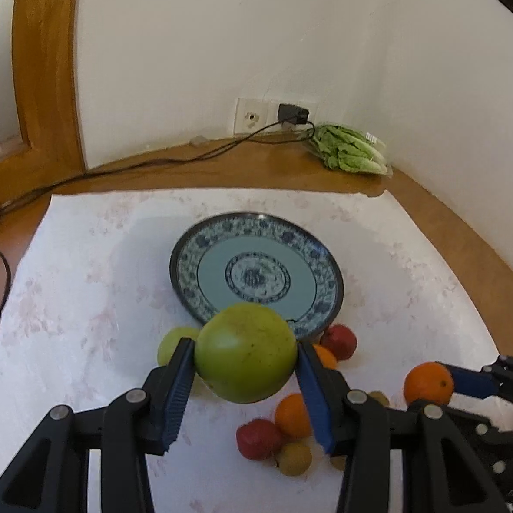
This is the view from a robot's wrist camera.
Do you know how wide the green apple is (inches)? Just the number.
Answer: 1.7
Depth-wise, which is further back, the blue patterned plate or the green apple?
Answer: blue patterned plate
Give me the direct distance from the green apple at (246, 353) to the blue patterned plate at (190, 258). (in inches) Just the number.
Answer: 7.2
